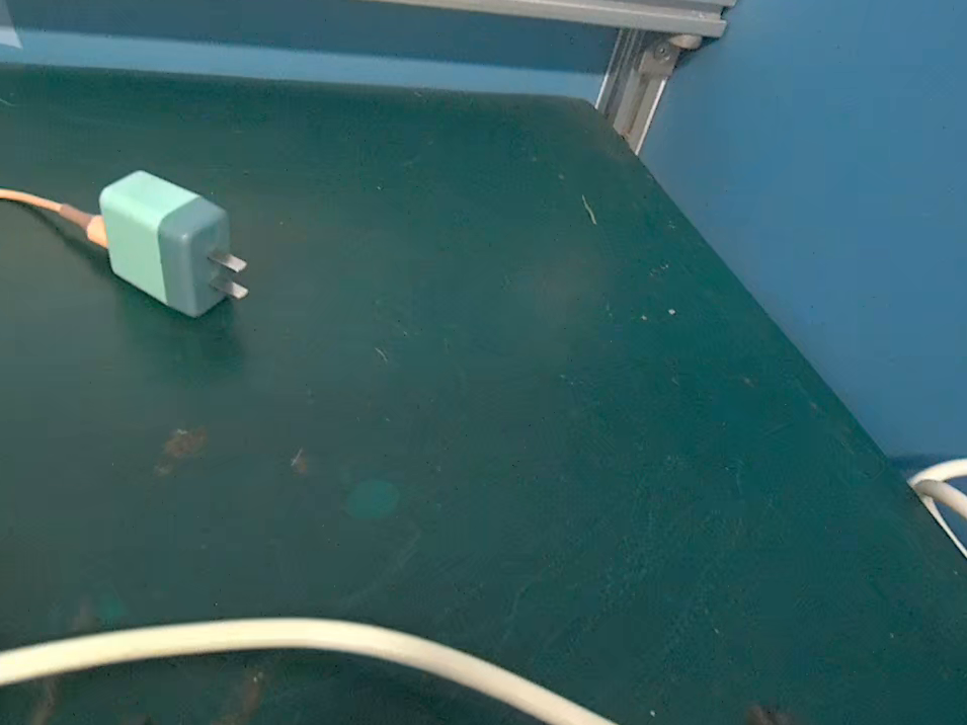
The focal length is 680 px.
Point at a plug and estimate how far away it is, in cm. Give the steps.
Position in the image: (163, 229)
Opposite edges: (146, 292), (200, 196)
Size in the image = √((200 − 146)² + (292 − 196)²) = 110 px
True size ≈ 4.4 cm
Depth = focal length × true size / size in the image = 680 × 4.4 / 110 = 27.2 cm
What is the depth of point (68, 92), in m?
0.41
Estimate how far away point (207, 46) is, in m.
0.43
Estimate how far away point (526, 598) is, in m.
0.23
